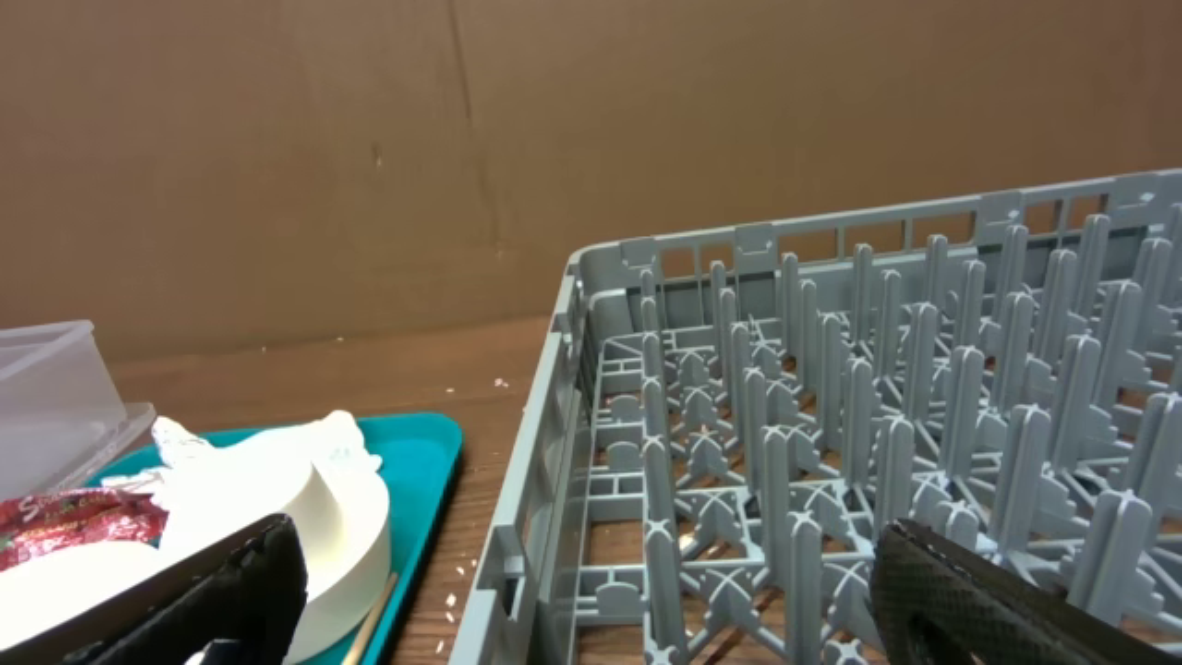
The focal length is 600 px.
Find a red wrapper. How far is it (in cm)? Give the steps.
Position in the image: (60, 519)
Edges: (72, 489), (83, 542)
Size in the image = √((83 − 72)² + (542 − 489)²) = 54 px
Physical size ≈ 3.5 cm
Distance = focal length × physical size ÷ size in the image = 600 × 3.5 ÷ 54 = 38.9 cm
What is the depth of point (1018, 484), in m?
0.26
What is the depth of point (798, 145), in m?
0.55
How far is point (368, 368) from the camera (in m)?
0.60
